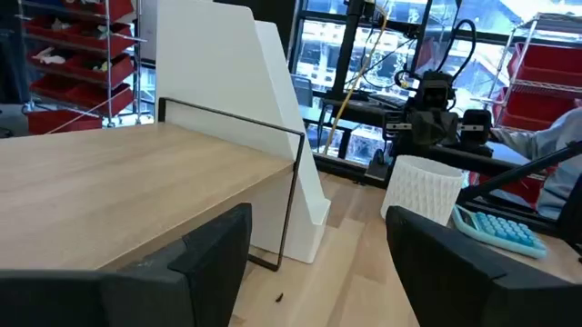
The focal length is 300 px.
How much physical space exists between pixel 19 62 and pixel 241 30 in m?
3.77

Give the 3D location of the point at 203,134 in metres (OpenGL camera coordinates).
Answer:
(-0.116, 0.040, -0.376)

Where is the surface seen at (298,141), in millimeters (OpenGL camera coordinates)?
(6, 30, -352)

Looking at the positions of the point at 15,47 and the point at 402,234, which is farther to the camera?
the point at 15,47

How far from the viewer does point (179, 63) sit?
373mm

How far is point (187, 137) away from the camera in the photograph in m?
0.34

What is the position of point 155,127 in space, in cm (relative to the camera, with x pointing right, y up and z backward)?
(-16.8, 4.8, -35.8)

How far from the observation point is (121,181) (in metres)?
0.21

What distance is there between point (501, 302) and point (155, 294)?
0.06m

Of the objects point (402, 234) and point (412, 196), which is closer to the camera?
point (402, 234)

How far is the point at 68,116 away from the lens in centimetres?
303.5

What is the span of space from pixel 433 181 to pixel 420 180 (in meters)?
0.02

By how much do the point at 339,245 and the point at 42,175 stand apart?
13.41 inches

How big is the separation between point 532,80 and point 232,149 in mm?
2790

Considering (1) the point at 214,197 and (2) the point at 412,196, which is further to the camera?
(2) the point at 412,196

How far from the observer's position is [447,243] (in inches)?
2.74

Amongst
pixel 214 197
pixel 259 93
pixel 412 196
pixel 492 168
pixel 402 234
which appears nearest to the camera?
pixel 402 234

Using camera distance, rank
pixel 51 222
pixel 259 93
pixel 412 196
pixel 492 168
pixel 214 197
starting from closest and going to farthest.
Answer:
pixel 51 222, pixel 214 197, pixel 259 93, pixel 412 196, pixel 492 168

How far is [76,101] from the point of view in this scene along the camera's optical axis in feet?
10.09

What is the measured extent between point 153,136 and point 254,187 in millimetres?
148

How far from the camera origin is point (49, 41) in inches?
117.48

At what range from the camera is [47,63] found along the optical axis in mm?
2995

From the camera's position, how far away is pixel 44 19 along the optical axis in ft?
9.94
